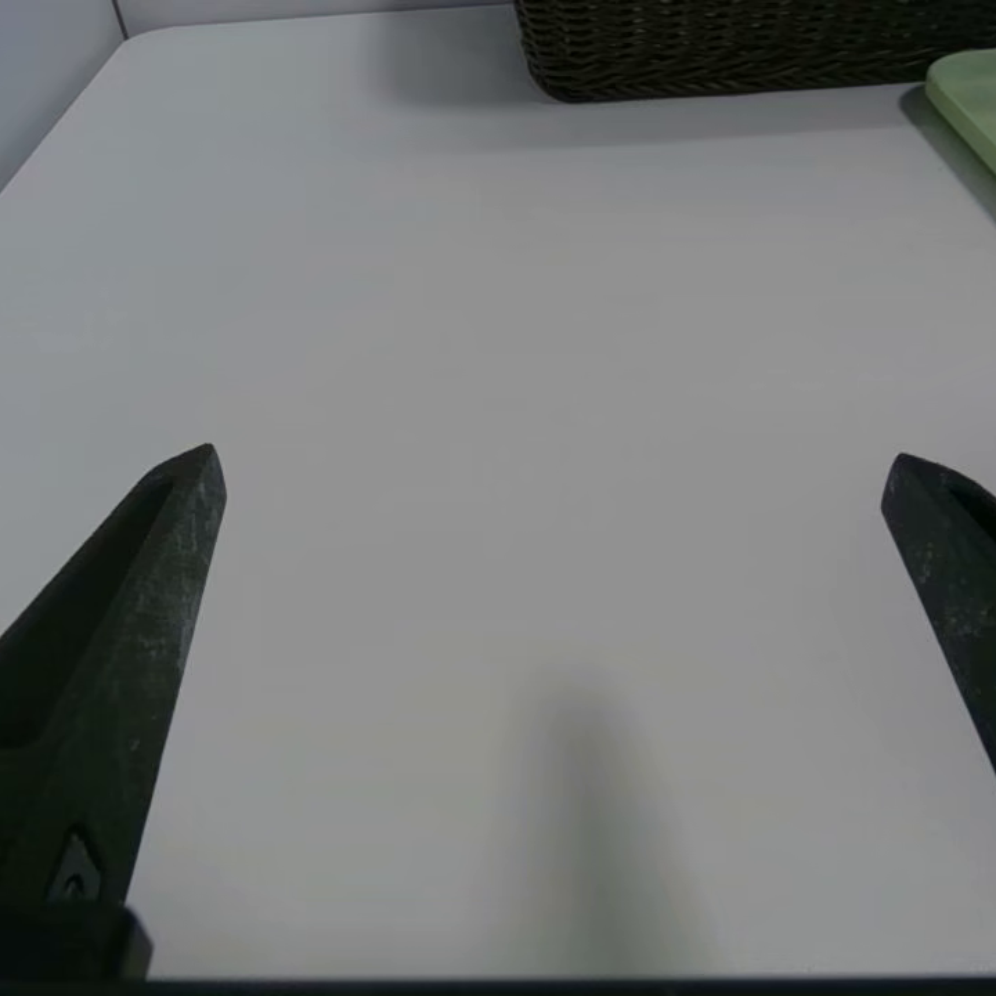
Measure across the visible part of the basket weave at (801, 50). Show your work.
Actual span ~ 20.6 cm
Opposite edges: (524, 50), (960, 50)
Apparent span = 960 - 524 = 436 px
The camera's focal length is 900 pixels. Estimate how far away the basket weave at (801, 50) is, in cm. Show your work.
Depth = focal length * actual span / apparent span = 900 * 20.6 / 436 = 42.5 cm
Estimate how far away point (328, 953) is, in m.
0.17
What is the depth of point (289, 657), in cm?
21.3
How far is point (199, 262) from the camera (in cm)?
34.8
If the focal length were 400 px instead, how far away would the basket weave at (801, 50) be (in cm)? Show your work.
Depth = focal length * actual span / apparent span = 400 * 20.6 / 436 = 18.9 cm
